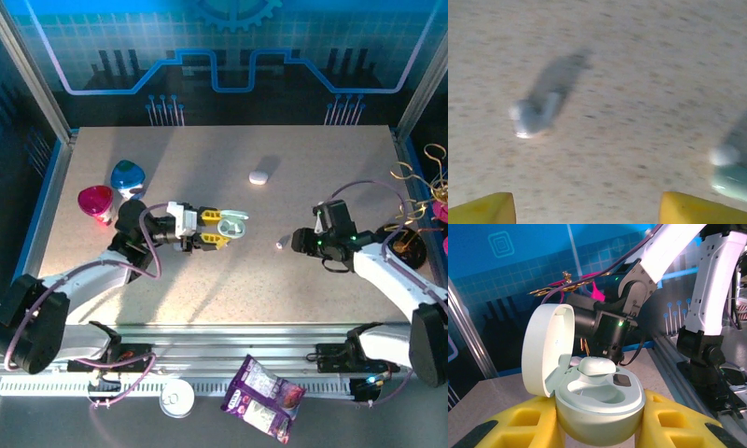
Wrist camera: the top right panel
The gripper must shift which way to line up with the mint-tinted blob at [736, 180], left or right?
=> right
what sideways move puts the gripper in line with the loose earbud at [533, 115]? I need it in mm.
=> 29 left
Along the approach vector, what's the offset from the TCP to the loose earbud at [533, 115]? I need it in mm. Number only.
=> 79
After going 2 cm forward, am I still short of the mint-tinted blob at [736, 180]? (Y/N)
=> Y.
